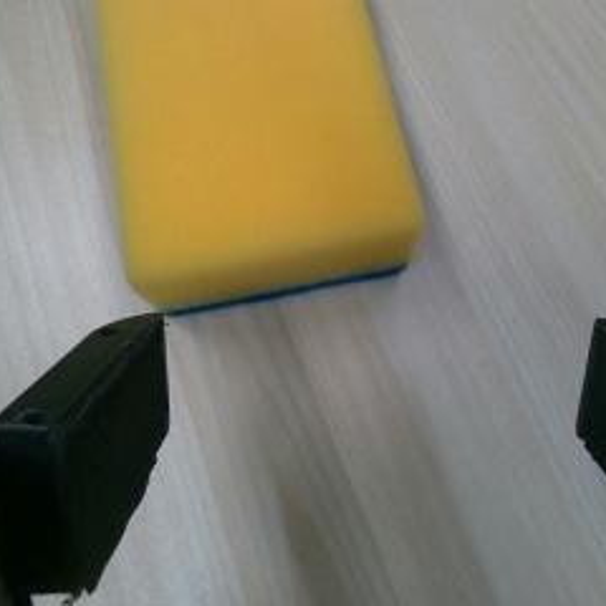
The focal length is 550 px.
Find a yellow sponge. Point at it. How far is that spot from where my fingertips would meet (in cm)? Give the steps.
Where the fingertips would meet: pixel (363, 334), depth ≈ 11.2 cm
Yellow sponge: pixel (271, 208), depth ≈ 12.6 cm
Ahead = object depth − fingertip depth = 12.6 − 11.2 = 1.4 cm
Right of the fingertips ≈ -2.0 cm
Down from the fingertips ≈ -2.8 cm
Distance = √(ahead² + right² + down²) = √(1.4² + (-2.0)² + (-2.8)²) = 3.7 cm
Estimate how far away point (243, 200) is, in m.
0.13
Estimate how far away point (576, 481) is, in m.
0.14
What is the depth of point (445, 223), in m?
0.16
